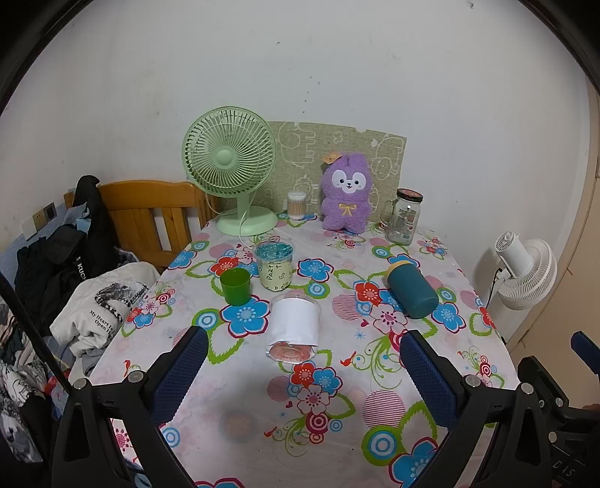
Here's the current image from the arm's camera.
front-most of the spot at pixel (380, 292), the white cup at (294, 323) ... the white cup at (294, 323)
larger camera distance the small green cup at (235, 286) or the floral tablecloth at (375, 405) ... the small green cup
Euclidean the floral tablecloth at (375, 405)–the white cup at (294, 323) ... 6 inches
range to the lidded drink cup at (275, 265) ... 15 inches
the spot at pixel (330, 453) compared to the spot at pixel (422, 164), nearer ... the spot at pixel (330, 453)
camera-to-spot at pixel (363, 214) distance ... 24 inches
